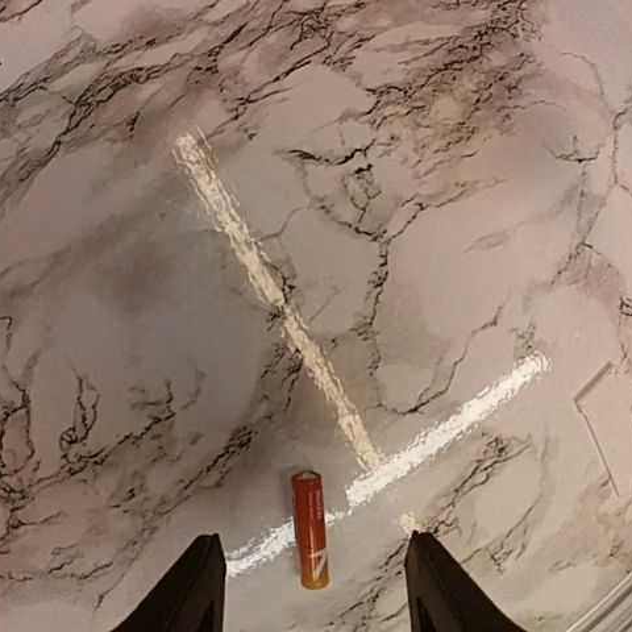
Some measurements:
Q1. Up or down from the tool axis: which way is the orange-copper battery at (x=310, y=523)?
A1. Go down.

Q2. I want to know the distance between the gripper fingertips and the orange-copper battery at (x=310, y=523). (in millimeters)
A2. I estimate 51 millimeters.

